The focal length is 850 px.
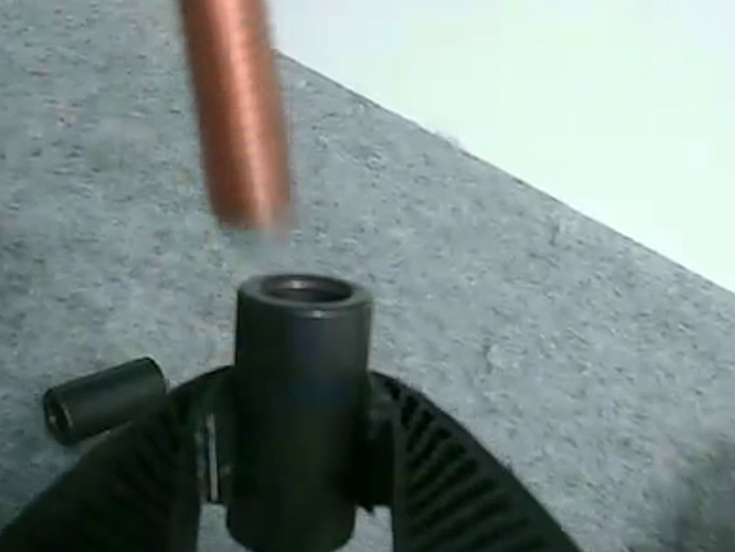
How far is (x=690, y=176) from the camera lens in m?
0.442

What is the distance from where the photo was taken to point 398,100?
0.505 metres

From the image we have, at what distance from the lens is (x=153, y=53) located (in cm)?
47.5

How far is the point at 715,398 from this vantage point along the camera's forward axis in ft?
1.229

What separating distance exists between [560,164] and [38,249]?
11.15 inches

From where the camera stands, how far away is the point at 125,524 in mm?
92

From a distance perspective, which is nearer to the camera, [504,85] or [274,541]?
[274,541]

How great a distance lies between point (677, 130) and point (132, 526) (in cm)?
40.2

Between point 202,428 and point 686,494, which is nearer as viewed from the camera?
point 202,428

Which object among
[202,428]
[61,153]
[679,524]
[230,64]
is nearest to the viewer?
[230,64]

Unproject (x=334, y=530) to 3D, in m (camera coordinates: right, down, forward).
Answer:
(-0.005, 0.036, 0.122)

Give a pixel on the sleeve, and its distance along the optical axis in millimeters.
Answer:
(298, 409), 114 millimeters

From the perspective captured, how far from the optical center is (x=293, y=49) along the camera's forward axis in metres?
0.526

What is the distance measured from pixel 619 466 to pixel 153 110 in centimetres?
27.4

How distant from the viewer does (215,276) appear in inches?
13.25

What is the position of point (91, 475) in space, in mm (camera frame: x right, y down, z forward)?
(-32, 23, 99)

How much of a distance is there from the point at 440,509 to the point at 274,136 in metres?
0.047

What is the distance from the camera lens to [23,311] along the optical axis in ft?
0.951
